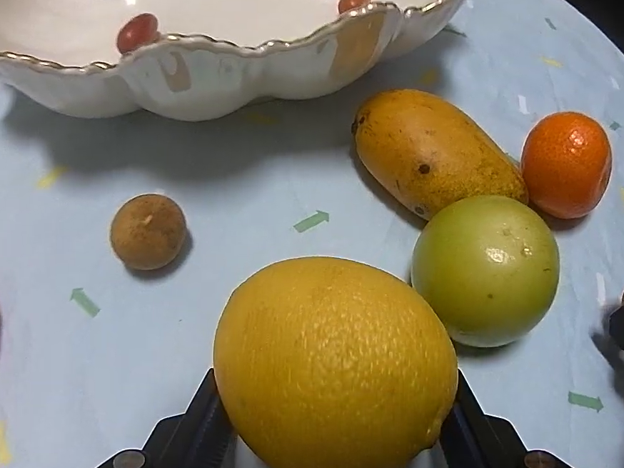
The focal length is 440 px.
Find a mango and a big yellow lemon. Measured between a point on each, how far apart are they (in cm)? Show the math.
Mango: at (415, 142), depth ≈ 14.8 cm
Big yellow lemon: at (336, 365), depth ≈ 8.2 cm
Offset in the image plane ≈ 6.8 cm
Depth offset = 14.8 − 8.2 = 6.6 cm
Total distance = √(offset in the image plane² + depth offset²) = √(6.8² + 6.6²) = 9.5 cm
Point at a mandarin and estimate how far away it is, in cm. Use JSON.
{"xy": [566, 158], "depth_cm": 14.7}
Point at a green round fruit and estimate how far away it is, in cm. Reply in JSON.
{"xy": [487, 259], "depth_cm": 11.4}
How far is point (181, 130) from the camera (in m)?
0.180
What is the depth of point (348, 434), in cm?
8.2
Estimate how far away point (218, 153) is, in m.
0.176
